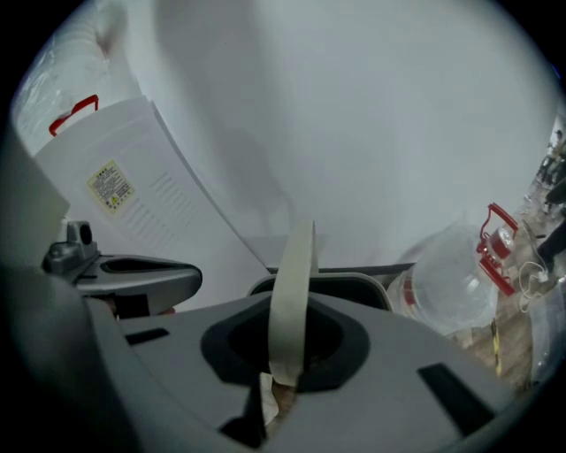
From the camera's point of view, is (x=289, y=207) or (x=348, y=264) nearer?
(x=289, y=207)

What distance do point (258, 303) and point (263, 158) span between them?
245 millimetres

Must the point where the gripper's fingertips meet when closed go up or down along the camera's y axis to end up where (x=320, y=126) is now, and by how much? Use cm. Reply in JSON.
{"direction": "up", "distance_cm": 21.5}

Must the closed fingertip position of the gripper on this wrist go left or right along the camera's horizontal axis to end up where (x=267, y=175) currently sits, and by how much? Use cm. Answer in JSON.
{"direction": "left", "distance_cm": 3.3}

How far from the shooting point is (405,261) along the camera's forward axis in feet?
1.521

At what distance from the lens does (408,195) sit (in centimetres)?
24.3

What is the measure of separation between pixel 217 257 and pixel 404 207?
1.739 ft

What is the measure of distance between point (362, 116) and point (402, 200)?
0.726 ft

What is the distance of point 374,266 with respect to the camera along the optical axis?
1.723 feet

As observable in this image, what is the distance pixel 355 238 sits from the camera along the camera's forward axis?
0.393m

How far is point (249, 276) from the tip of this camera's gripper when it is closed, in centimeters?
45.6

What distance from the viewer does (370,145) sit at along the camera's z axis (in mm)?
190

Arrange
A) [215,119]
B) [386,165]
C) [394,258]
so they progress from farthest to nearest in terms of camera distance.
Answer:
[394,258] > [386,165] > [215,119]

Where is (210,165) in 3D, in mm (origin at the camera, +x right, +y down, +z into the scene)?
(-171, -136, 259)

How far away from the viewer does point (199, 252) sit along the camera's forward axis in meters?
0.299

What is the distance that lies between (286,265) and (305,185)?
0.719 ft

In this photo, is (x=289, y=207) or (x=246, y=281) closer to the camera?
(x=289, y=207)

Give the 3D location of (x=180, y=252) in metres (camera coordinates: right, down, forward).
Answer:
(-0.238, 0.061, 0.250)

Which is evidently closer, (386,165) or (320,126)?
(320,126)

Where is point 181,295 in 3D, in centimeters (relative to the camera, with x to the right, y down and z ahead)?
(-9.6, 6.5, 9.5)

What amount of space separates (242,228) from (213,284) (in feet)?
0.641

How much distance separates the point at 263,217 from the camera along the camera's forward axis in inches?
14.75

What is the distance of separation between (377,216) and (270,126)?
32.6cm

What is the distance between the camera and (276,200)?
0.321m

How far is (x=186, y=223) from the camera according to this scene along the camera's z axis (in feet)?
0.870

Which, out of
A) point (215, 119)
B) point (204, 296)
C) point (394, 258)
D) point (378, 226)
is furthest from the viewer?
point (394, 258)

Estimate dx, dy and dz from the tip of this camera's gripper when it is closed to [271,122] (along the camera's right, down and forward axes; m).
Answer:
(-0.018, -0.225, 0.082)
